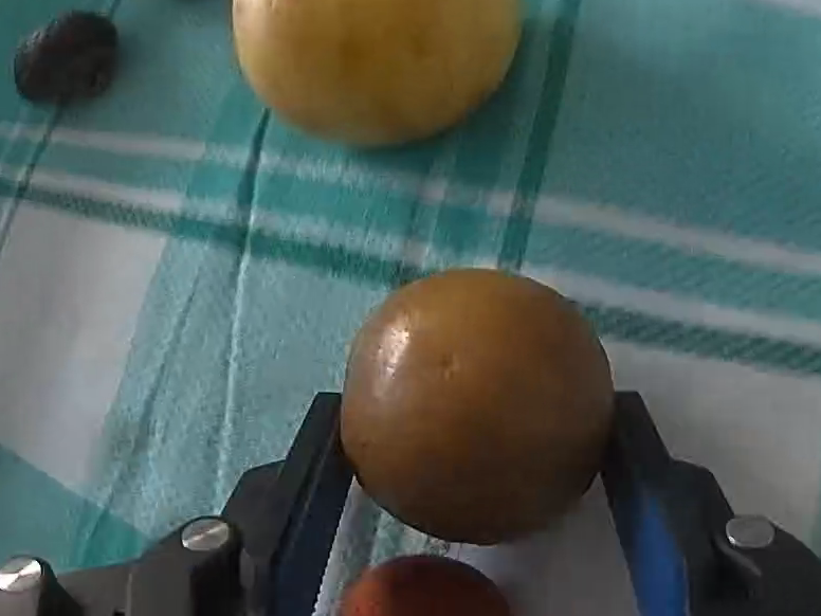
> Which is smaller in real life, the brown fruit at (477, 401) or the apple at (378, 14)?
brown fruit
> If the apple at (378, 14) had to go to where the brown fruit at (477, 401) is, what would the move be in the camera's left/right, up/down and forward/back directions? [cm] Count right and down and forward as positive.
(1.9, 6.8, -3.2)
